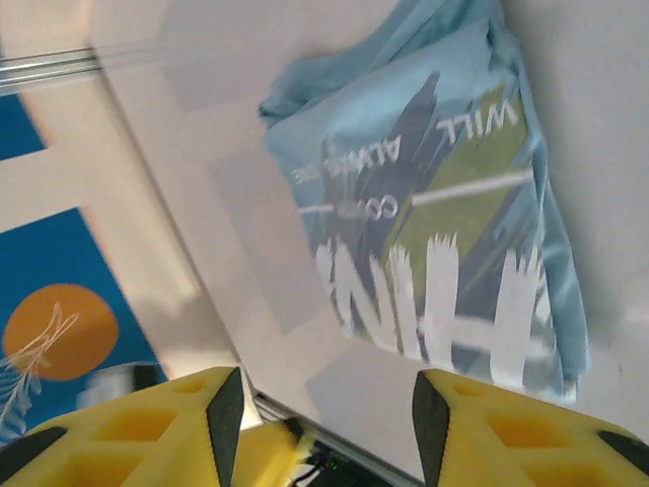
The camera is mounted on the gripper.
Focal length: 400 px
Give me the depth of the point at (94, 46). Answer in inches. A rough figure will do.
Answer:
Around 26 in
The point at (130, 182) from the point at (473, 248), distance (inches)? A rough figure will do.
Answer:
Around 28 in
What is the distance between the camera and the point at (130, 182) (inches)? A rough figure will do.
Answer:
Around 30 in
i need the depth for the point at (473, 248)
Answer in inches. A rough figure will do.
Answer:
Around 8 in
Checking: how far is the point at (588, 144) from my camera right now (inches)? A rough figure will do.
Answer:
Around 7 in
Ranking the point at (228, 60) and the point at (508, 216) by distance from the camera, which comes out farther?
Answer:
The point at (228, 60)
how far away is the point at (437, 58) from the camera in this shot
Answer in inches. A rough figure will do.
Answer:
Around 7 in
